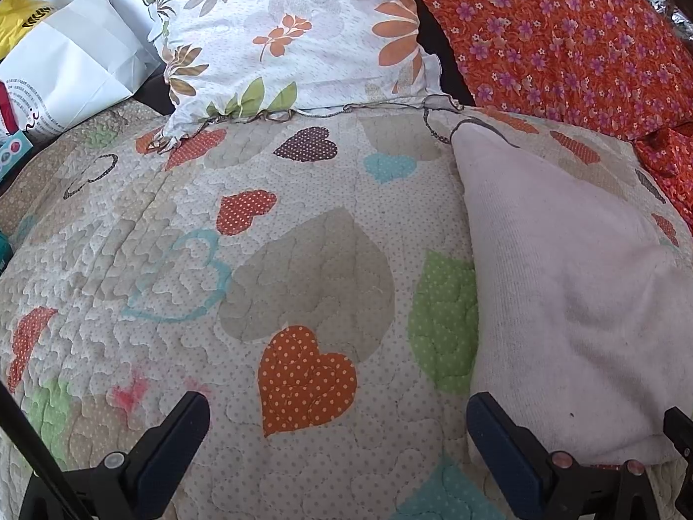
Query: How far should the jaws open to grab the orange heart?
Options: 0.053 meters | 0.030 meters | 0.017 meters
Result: 0.053 meters
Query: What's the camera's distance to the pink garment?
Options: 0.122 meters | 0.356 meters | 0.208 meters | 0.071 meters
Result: 0.122 meters
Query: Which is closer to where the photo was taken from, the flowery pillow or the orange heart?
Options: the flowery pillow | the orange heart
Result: the orange heart
